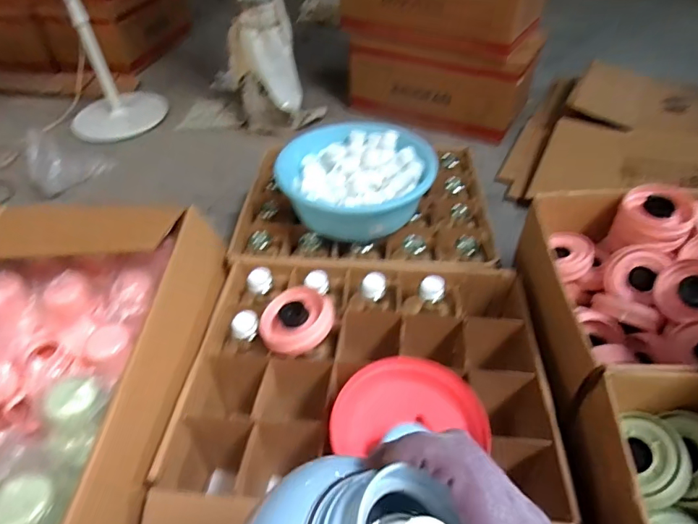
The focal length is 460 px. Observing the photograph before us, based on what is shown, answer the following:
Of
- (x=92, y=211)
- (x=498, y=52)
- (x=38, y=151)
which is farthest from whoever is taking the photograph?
(x=498, y=52)

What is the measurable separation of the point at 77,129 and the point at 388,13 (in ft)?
4.34

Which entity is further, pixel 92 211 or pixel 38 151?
pixel 38 151

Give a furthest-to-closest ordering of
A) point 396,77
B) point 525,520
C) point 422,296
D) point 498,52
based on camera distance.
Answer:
point 396,77
point 498,52
point 422,296
point 525,520

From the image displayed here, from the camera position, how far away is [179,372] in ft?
2.80

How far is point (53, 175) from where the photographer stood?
62.67 inches

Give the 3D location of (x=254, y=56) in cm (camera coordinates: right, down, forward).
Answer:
(-35.7, -77.1, 172.9)

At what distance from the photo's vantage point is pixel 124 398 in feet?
2.32

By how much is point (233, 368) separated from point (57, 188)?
1175 mm

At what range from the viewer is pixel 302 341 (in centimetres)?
84.0

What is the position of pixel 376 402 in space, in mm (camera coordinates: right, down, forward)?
(44, 223, 746)

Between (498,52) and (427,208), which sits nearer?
(427,208)

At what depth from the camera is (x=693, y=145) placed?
1.57 meters

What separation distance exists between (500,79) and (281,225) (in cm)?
114.7

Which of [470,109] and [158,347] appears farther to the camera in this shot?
[470,109]

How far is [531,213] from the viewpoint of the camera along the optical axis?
3.297 ft

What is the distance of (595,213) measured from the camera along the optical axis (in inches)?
41.46

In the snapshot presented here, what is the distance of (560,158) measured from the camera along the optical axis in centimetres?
165.8

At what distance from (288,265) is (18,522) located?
604 millimetres

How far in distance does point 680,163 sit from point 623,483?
125.4cm

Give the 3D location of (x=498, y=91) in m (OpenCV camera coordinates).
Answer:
(0.573, -0.656, 1.775)

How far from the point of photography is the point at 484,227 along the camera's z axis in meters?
1.17

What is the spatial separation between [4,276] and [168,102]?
1409 millimetres
